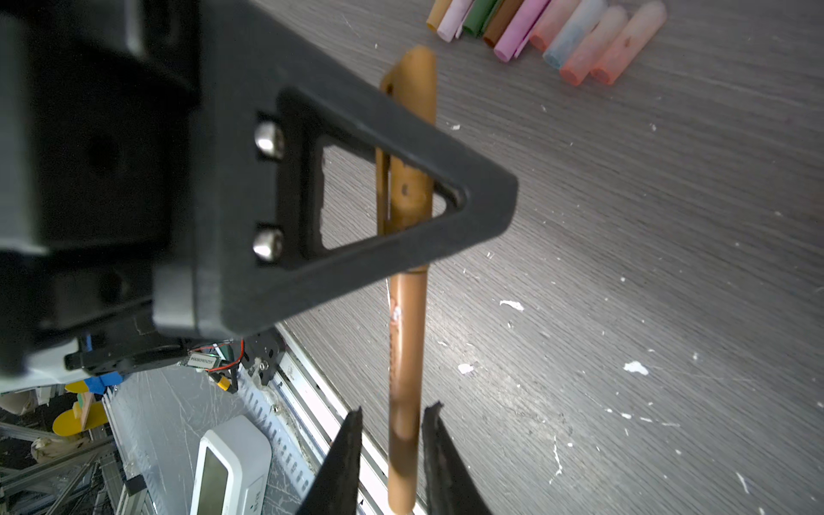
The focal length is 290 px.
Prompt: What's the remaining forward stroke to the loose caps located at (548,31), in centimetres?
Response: 16.2 centimetres

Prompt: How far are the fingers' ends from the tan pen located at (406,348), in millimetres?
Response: 27 millimetres

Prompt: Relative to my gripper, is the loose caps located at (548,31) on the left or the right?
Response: Right

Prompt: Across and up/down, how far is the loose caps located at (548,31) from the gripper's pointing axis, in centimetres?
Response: 10.1 centimetres right; 12.6 centimetres up

